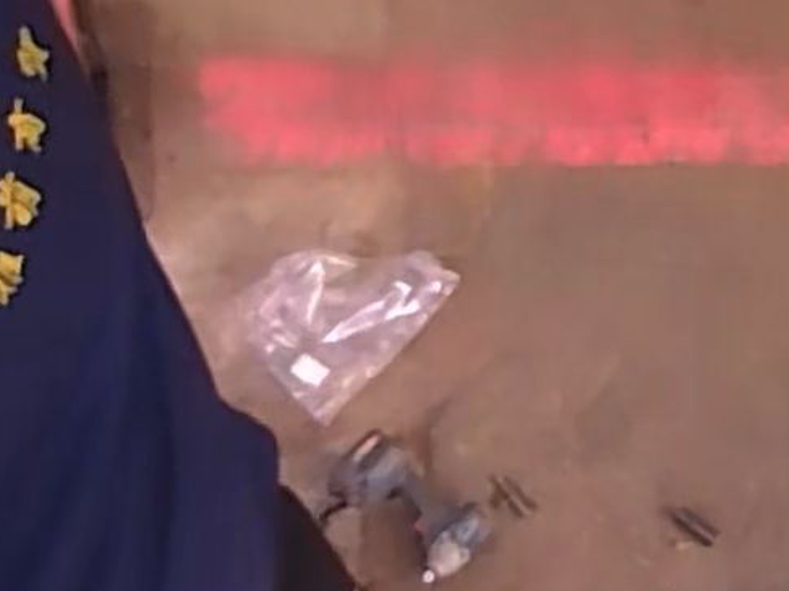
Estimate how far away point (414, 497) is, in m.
1.732
